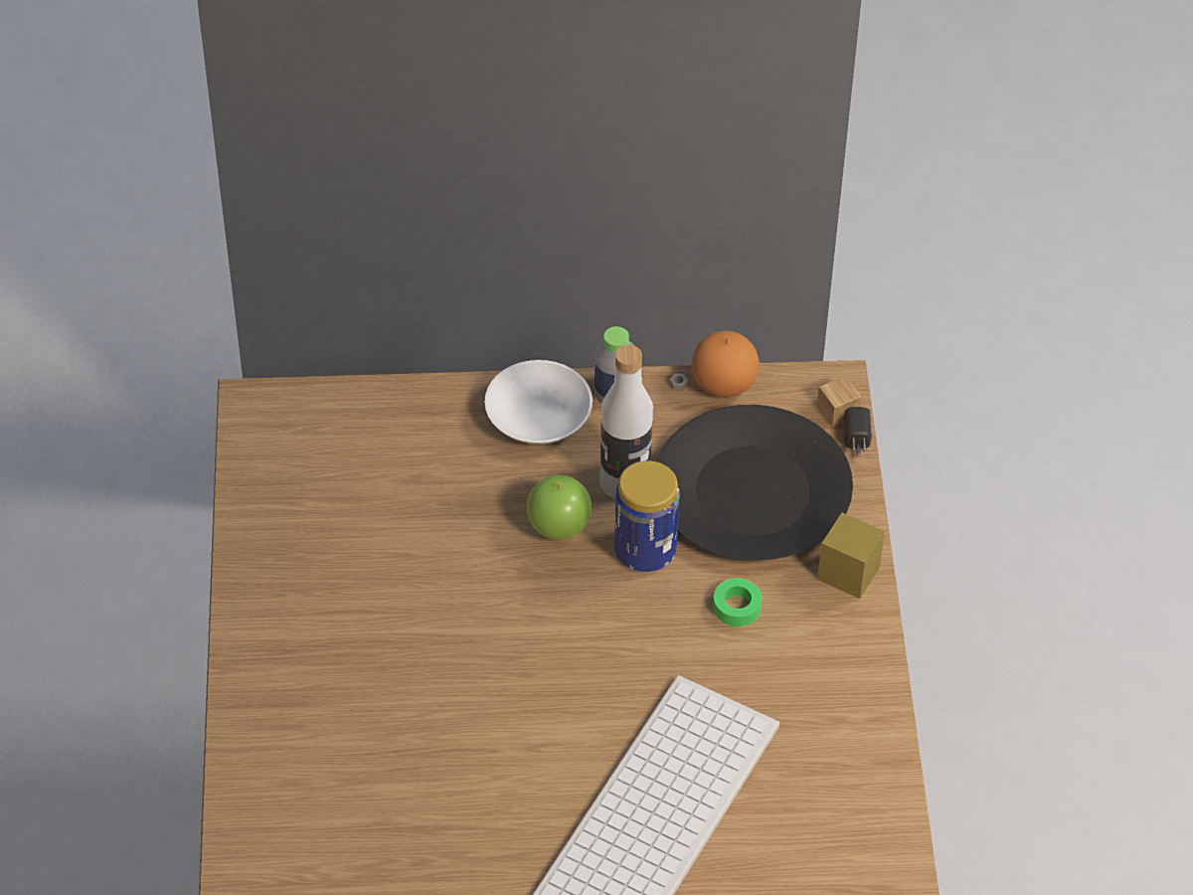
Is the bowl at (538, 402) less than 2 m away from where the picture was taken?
no
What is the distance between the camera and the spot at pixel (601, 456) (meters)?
3.62
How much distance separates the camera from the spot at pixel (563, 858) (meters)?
3.32
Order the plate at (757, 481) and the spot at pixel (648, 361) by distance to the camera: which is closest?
plate at (757, 481)
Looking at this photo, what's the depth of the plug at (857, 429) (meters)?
3.68
